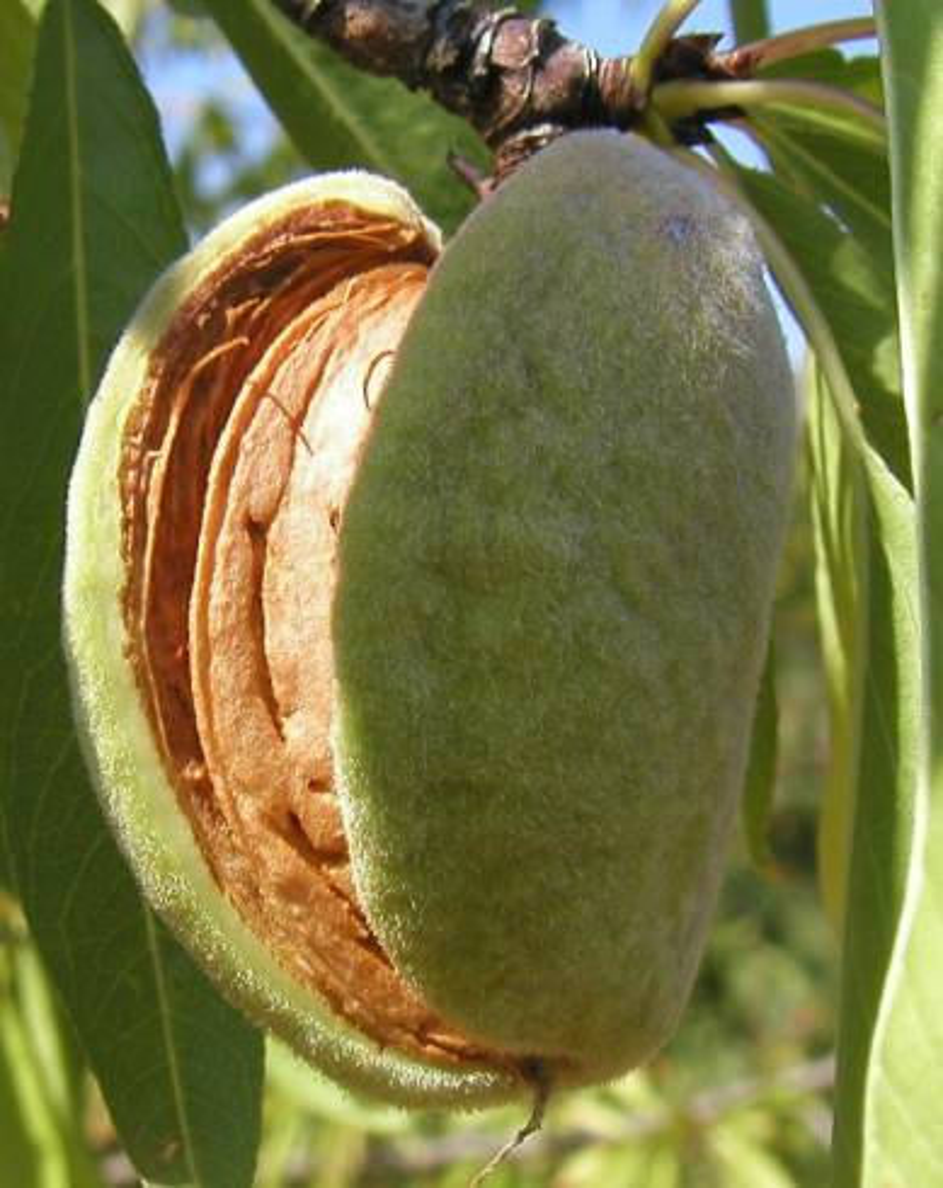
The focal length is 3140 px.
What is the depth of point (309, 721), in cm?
15.2
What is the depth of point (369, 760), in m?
0.141
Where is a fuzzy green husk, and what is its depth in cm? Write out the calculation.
Location: (561, 607)
Edges: (517, 1051), (612, 134)
Span in pixels = √((612 - 517)² + (1051 - 134)²) = 922 px
True span ≈ 4.2 cm
Depth = focal length × true span / span in pixels = 3140 × 4.2 / 922 = 14.3 cm
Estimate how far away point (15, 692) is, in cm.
17.8
